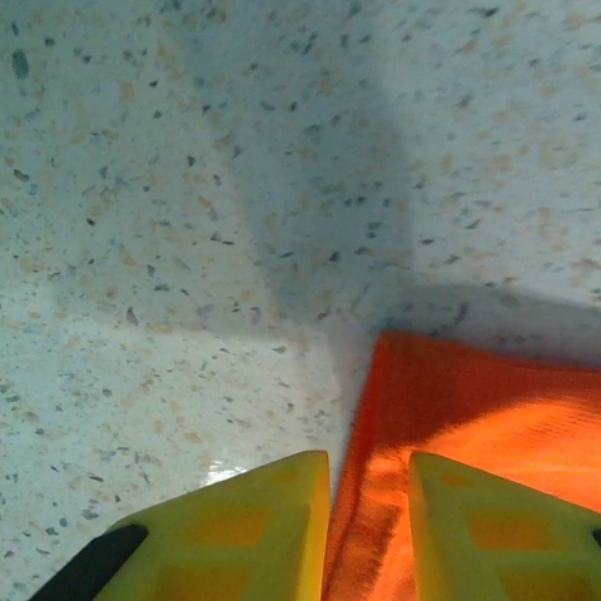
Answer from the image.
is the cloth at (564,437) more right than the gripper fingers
yes
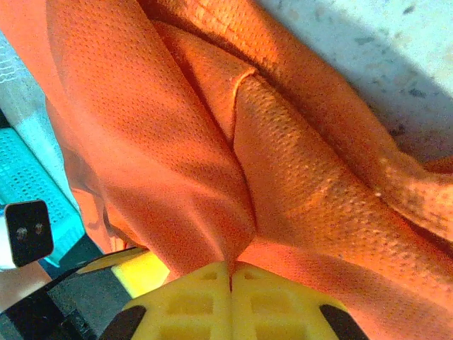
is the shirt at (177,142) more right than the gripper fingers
no
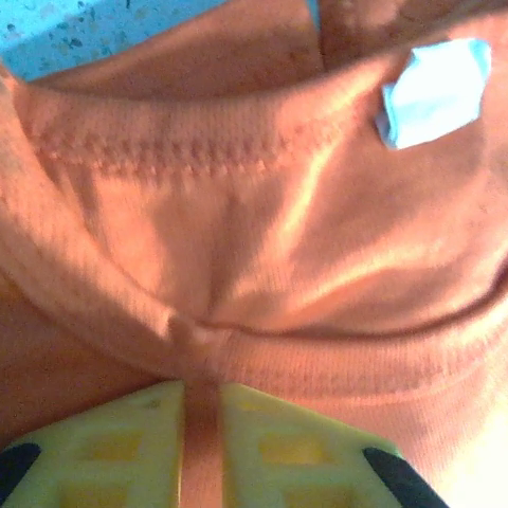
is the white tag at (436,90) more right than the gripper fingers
yes
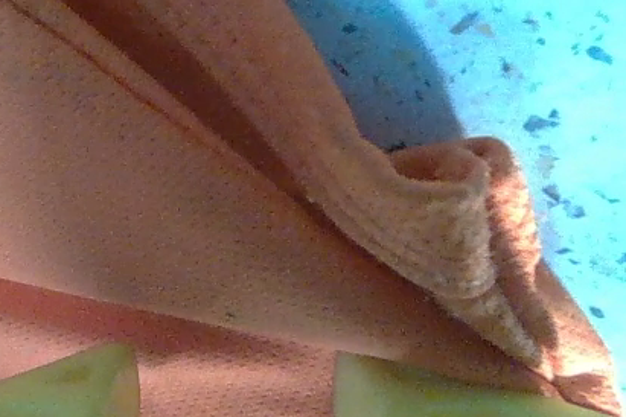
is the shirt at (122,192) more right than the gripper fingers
no
